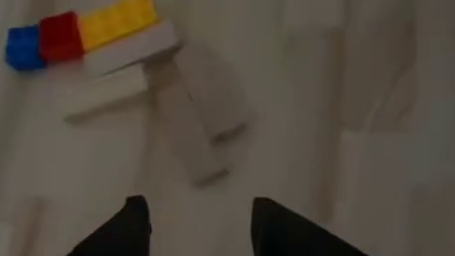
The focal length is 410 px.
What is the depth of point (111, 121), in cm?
32.7
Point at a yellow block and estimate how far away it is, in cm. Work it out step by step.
Pixel: (121, 19)
Edge pixels: (80, 35), (153, 5)
Apparent size = sqrt((153 - 80)**2 + (35 - 5)**2) = 79 px
Real size ~ 6.4 cm
Distance from the camera = focal length * real size / apparent size = 410 * 6.4 / 79 = 33.2 cm
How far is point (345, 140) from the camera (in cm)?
28.0
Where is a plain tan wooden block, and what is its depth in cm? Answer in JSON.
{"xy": [214, 89], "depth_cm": 29.8}
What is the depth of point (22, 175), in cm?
33.3
